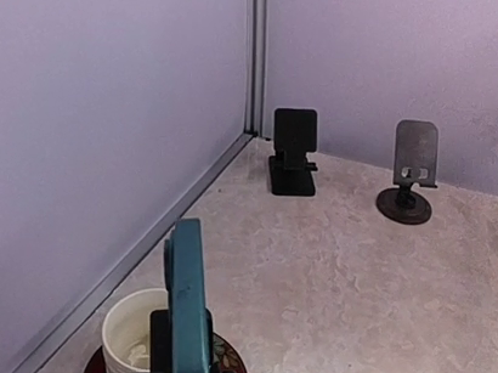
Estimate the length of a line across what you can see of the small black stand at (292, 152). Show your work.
True span ≈ 13.6 cm
Opposite edges: (292, 109), (292, 196)
Span in the image = 196 - 109 = 87 px
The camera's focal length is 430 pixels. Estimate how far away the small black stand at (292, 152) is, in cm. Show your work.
Depth = focal length · true span / span in the image = 430 · 13.6 / 87 = 67.2 cm
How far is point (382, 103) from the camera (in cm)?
75.2
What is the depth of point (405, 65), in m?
0.69
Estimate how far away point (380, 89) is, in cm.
74.0
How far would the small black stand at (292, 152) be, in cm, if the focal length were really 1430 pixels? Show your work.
Depth = focal length · true span / span in the image = 1430 · 13.6 / 87 = 223.5 cm
